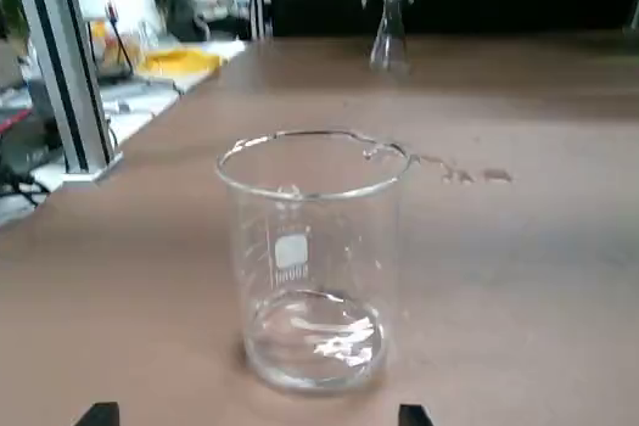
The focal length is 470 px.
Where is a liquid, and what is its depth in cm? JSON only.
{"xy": [313, 341], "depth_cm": 28.7}
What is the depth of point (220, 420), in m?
0.245
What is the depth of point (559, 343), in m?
0.281
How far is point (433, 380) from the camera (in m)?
0.261
